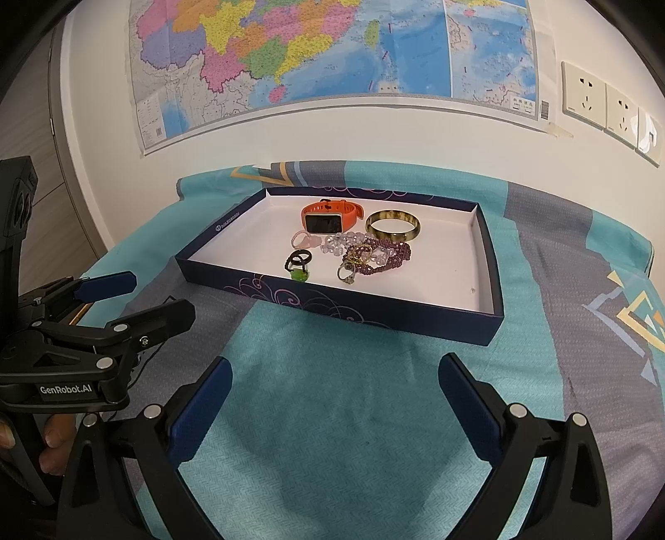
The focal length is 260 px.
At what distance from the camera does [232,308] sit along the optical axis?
21.0 centimetres

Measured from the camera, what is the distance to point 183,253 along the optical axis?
0.237 meters

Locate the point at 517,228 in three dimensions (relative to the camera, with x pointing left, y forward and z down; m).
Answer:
(-0.228, 0.251, -0.074)

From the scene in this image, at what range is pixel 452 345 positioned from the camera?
160mm

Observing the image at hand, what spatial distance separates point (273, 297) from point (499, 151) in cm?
36.1

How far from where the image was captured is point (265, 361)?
16.8cm

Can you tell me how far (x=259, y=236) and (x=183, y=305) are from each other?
7.48 inches

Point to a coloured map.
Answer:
[332, 57]

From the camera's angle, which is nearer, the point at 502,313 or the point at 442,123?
the point at 502,313

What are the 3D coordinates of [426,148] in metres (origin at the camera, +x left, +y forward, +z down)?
(-0.136, 0.319, -0.205)

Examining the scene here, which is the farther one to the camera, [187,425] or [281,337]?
[281,337]

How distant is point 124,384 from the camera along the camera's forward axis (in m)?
0.064

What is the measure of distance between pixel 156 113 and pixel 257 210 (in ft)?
1.592

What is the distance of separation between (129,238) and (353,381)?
1.625 ft

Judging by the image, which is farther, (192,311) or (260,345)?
(260,345)

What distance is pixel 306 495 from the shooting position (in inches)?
3.91

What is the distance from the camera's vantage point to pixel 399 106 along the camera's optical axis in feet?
0.954

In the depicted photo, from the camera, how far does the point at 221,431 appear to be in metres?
0.128
